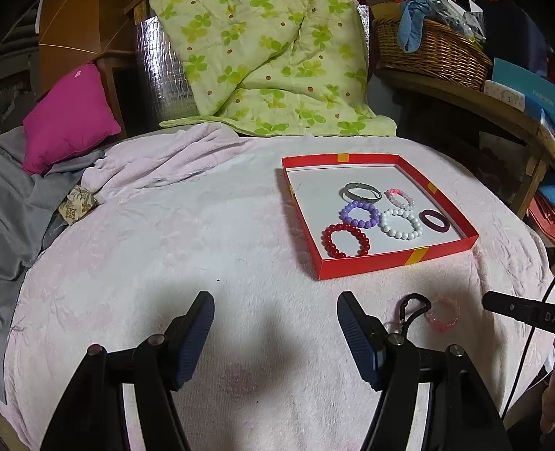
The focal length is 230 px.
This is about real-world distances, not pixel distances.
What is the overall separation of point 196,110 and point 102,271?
77.0cm

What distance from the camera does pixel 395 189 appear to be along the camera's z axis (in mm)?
367

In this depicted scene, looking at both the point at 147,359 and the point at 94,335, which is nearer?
the point at 147,359

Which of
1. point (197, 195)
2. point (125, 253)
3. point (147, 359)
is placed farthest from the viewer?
point (197, 195)

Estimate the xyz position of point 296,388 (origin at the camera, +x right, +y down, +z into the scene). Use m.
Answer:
(0.016, 0.135, 0.152)

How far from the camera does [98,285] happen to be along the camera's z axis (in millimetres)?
237

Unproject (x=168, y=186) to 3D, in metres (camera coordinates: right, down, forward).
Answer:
(-0.243, -0.089, 0.456)

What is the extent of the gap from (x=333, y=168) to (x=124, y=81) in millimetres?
899

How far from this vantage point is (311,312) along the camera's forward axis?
0.209m

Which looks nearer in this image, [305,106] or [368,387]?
[368,387]

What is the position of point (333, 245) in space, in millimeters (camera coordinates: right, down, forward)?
(65, 23, 258)

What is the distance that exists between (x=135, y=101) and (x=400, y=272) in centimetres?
108.7

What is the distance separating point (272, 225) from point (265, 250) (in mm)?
47

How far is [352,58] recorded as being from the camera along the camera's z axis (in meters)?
0.720

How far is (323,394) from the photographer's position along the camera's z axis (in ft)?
0.478

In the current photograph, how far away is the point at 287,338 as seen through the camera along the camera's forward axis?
7.47 inches

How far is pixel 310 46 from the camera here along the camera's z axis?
2.260 ft

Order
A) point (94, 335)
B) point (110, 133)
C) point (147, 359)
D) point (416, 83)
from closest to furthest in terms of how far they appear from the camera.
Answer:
point (147, 359), point (94, 335), point (110, 133), point (416, 83)

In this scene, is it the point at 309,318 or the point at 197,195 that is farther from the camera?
the point at 197,195

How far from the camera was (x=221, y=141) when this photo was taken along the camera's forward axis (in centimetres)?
53.3

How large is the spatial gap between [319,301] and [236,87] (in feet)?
2.705

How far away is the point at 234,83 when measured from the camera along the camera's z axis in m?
0.711

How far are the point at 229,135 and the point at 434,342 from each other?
2.060ft
